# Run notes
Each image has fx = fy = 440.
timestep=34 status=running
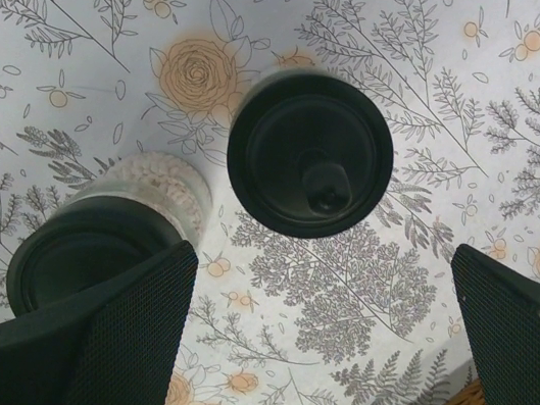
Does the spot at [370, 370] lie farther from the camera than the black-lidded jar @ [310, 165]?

yes

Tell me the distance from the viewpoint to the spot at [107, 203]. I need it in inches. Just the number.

7.0

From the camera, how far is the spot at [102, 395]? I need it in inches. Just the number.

3.7

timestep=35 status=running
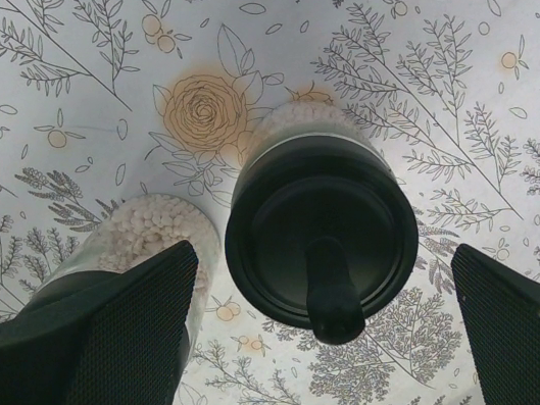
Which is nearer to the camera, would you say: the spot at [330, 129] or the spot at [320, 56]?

spot at [330, 129]

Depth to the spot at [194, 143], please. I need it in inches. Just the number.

9.4

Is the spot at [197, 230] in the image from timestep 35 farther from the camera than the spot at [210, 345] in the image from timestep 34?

no

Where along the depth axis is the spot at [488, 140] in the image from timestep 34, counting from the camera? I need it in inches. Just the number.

10.5

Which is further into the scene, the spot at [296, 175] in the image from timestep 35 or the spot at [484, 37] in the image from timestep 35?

spot at [484, 37] in the image from timestep 35

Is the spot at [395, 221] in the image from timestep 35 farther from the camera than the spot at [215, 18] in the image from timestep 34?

no

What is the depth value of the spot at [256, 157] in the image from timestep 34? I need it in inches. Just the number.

6.2

